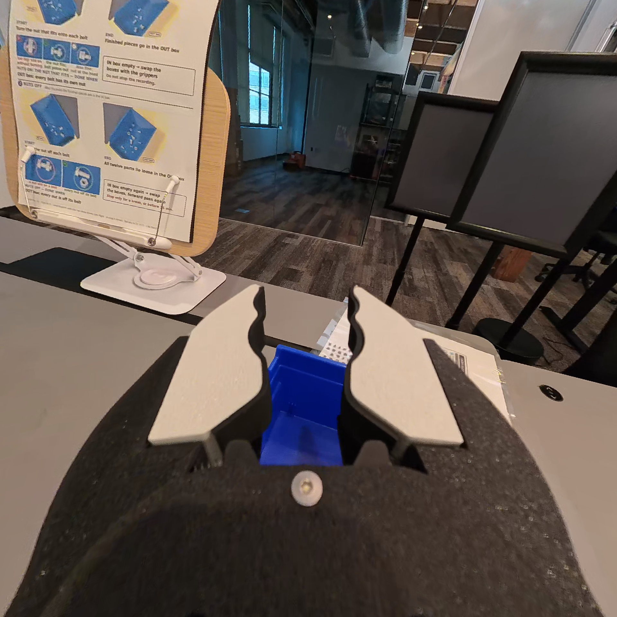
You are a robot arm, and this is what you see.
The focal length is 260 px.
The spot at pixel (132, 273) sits 53cm from the camera.
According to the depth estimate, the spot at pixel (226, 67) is 471cm from the camera.
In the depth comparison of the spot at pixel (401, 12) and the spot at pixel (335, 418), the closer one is the spot at pixel (335, 418).
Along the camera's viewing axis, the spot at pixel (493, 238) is 58cm out.
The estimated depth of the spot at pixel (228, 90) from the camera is 426cm.
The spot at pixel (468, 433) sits 6cm from the camera.
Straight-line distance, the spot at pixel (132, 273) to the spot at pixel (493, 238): 78cm.
